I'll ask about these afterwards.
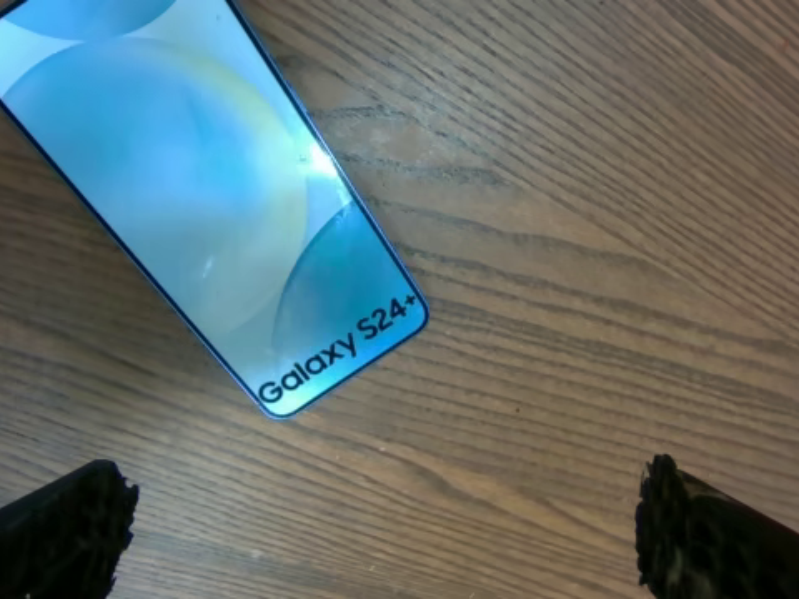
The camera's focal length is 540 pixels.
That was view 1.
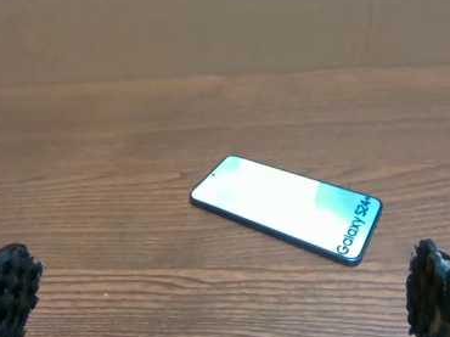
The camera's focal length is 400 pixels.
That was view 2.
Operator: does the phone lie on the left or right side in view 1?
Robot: left
